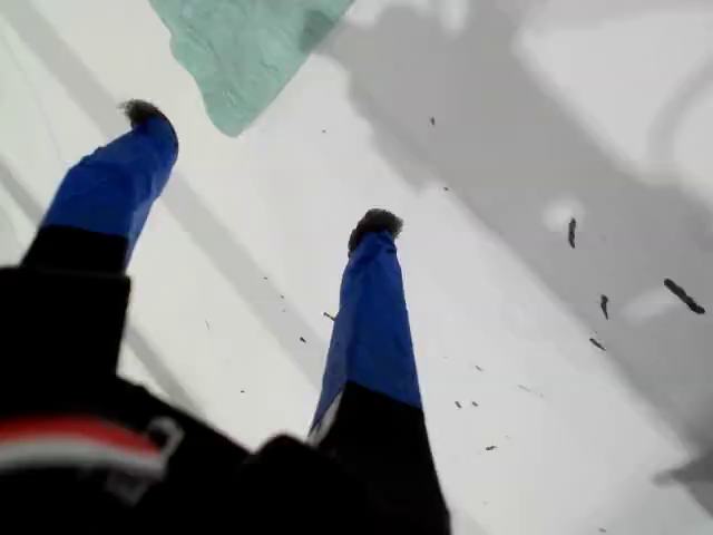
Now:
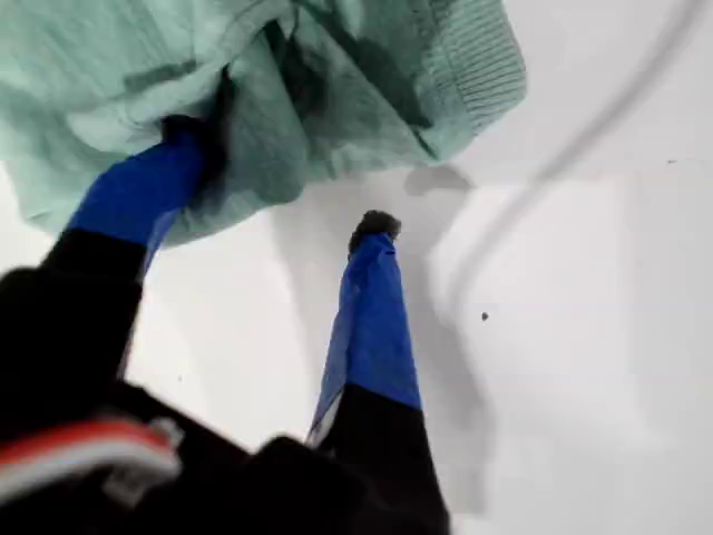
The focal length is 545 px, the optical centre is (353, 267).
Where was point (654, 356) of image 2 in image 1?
out of view
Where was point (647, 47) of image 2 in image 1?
out of view
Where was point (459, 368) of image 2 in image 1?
out of view
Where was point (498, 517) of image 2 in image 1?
out of view
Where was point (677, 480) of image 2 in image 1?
out of view
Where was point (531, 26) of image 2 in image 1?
out of view
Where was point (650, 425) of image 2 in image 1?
out of view
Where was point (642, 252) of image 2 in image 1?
out of view
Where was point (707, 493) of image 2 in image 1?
out of view
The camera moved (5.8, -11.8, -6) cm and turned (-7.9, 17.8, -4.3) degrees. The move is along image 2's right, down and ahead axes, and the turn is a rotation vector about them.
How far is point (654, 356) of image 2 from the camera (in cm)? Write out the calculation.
Same point in image 1: out of view, so can't triangulate
Depth by eye ~ 17.2 cm
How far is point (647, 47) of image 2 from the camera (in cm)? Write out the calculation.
Same point in image 1: out of view, so can't triangulate
Depth by eye ~ 12.7 cm
